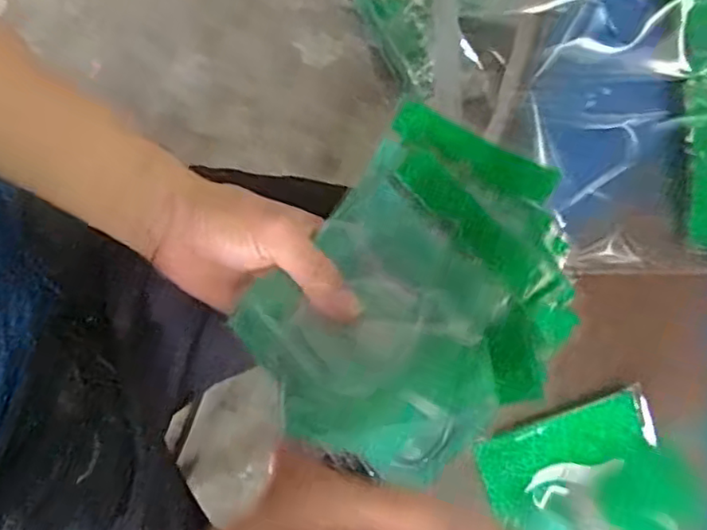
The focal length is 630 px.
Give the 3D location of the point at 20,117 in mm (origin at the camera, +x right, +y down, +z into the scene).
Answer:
(-194, -86, 366)

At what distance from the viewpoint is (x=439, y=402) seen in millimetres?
317

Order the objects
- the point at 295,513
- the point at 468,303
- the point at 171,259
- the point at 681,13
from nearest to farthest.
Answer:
the point at 295,513 < the point at 468,303 < the point at 171,259 < the point at 681,13

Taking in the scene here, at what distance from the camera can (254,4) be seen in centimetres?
121.2

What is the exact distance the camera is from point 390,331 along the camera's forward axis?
0.326m

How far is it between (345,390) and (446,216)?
10.8 centimetres

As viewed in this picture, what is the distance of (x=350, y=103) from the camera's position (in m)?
1.189

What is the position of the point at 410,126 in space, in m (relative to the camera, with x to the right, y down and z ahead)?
(0.033, -0.080, 0.364)

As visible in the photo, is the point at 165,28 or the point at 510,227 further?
the point at 165,28

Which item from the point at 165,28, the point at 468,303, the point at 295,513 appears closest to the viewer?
the point at 295,513

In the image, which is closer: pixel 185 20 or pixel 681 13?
pixel 681 13

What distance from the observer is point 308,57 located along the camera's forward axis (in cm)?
120.6

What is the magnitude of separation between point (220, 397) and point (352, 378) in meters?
0.772

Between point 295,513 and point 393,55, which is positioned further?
point 393,55

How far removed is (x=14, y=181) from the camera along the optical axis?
1.239 ft

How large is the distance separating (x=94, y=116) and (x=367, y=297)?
0.192 meters

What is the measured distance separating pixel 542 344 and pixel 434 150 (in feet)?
0.403

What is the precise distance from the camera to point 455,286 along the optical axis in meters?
0.322

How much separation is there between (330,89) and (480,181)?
90.9cm

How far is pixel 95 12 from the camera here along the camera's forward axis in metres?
1.193

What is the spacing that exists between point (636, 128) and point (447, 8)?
2.849 ft

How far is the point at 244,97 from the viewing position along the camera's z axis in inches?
44.98

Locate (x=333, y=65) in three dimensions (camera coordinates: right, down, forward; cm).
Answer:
(-3.7, -38.1, 120.0)
